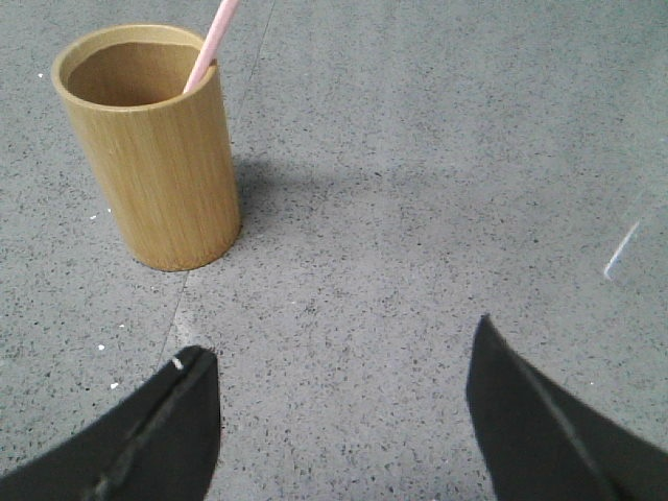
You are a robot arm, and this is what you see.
Vertical direction from the tool axis to the chopstick at <211, 43> in wrist view: Up.
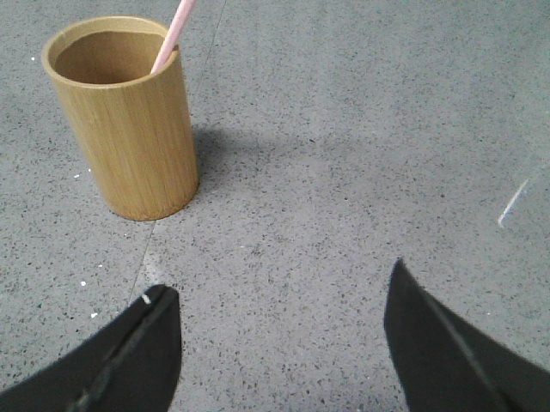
Vertical direction from the tool axis to the bamboo cup at <128, 121> in wrist view: Up.
